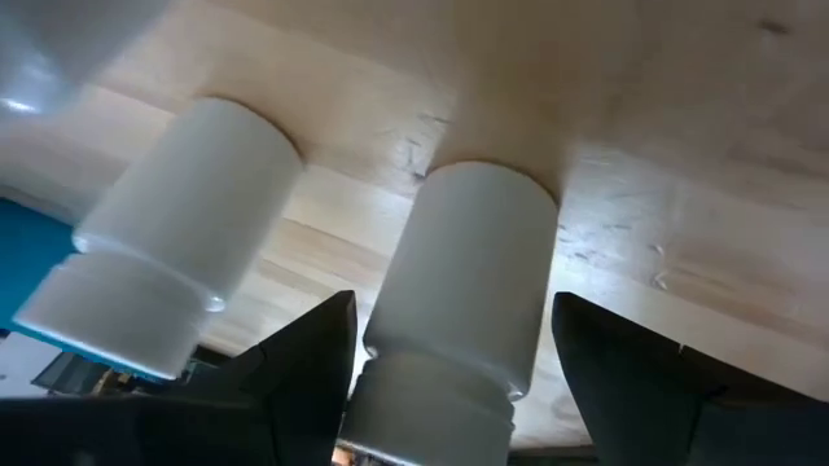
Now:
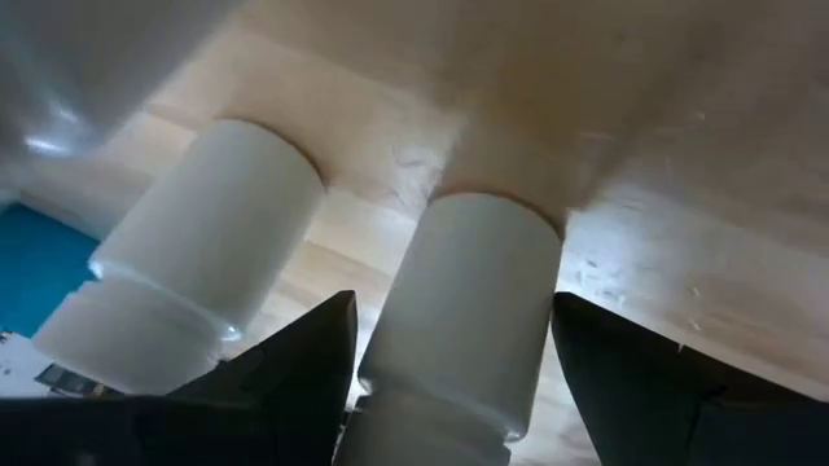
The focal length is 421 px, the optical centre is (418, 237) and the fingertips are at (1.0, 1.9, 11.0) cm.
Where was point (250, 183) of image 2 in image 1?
[229, 159]
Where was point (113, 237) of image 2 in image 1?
[95, 214]
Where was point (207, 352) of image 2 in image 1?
[194, 321]
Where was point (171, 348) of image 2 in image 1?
[159, 317]
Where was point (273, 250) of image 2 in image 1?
[255, 227]
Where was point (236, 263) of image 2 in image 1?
[218, 236]
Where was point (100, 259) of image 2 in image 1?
[84, 234]
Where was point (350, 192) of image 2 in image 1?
[331, 168]
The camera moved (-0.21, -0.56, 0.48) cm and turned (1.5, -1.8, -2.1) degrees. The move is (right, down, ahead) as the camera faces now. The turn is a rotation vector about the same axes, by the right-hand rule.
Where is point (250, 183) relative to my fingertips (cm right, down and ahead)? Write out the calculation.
In image 1: (229, 159)
Lens distortion: small
Without the rotation = (229, 159) rotated by (-1.5, 1.8, 2.1) degrees = (248, 165)
Disparity in y = 165 - 183 = -18 px
Pixels from centre = 165 - 237 = -72 px
Depth = (focal length · move down - pixels from centre · move ahead) / disparity = (421 · (-0.56) - (-72) · 0.48) / (-18) = (-235.76 - (-34.56)) / (-18) = -201.2 / (-18) = 11.2 cm
Right of the camera = (x - centre x) · depth / focal length = (250 - 418) · 11.2 / 421 = -4.5 cm
Down from the camera = (y - centre y) · depth / focal length = (183 - 237) · 11.2 / 421 = -1.4 cm
Offset = (right, down, depth) - fingertips = (-4.5, -1.4, 11.2) - (1.0, 1.9, 11.0) = (-5.5, -3.3, 0.2) cm
If I closed now, would that point be between the fingertips? no
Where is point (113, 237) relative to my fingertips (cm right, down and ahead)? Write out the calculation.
In image 1: (95, 214)
Lens distortion: small
Without the rotation = (95, 214) rotated by (-1.5, 1.8, 2.1) degrees = (117, 214)
Disparity in y = 214 - 237 = -23 px
Pixels from centre = 214 - 237 = -23 px
Depth = (focal length · move down - pixels from centre · move ahead) / disparity = (421 · (-0.56) - (-23) · 0.48) / (-23) = (-235.76 - (-11.04)) / (-23) = -224.72 / (-23) = 9.8 cm
Right of the camera = (x - centre x) · depth / focal length = (113 - 418) · 9.8 / 421 = -7.1 cm
Down from the camera = (y - centre y) · depth / focal length = (237 - 237) · 9.8 / 421 = 0.0 cm
Offset = (right, down, depth) - fingertips = (-7.1, 0.0, 9.8) - (1.0, 1.9, 11.0) = (-8.1, -1.9, -1.2) cm
If I closed now, would that point be between the fingertips? no
